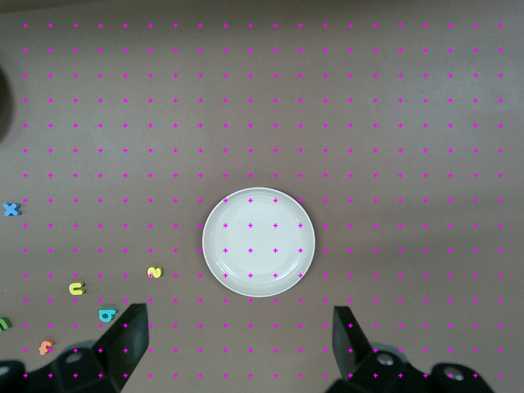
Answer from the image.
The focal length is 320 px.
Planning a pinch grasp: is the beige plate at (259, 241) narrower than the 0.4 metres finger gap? Yes
